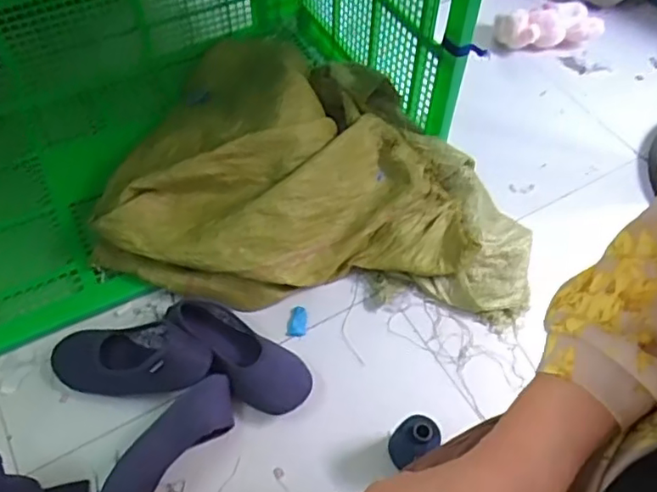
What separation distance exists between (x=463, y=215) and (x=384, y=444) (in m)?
0.393

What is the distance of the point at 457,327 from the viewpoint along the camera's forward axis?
3.173 feet

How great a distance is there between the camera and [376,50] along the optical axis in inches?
44.96

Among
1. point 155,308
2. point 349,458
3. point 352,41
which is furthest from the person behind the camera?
point 352,41

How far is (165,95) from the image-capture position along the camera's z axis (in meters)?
1.298

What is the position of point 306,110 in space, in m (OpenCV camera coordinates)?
(-0.037, -0.226, 0.992)

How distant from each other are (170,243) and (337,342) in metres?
0.306

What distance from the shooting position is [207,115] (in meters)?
1.044

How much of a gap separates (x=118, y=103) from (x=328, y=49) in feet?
1.558

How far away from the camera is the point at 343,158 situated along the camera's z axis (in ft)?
3.219

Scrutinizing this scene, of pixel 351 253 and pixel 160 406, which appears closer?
pixel 160 406

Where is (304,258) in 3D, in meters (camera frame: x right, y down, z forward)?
(-0.039, 0.020, 0.971)

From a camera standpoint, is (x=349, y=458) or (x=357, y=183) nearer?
(x=349, y=458)

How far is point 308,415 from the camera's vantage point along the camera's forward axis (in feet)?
2.804

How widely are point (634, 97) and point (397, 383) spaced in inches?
36.58

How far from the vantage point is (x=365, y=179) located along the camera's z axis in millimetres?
1028

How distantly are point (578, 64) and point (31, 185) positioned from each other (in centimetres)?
117.5

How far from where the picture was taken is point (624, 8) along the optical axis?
1.456 m

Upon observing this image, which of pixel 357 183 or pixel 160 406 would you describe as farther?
pixel 357 183

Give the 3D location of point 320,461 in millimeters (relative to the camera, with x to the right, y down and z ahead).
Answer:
(-11, 299, 826)

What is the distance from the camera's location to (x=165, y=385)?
2.790 ft

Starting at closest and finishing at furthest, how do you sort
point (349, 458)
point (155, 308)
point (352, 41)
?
point (349, 458) → point (155, 308) → point (352, 41)

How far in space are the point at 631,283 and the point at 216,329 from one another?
697 millimetres
